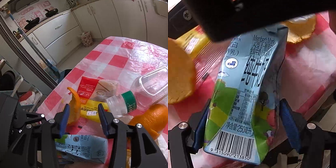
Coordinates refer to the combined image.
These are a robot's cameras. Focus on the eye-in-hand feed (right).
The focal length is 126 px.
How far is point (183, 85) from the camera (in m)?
0.11
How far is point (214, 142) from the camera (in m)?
0.08
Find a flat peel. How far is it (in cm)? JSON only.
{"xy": [302, 30], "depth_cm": 16.4}
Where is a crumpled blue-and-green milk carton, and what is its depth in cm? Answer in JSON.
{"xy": [247, 91], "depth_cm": 9.1}
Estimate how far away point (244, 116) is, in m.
0.09
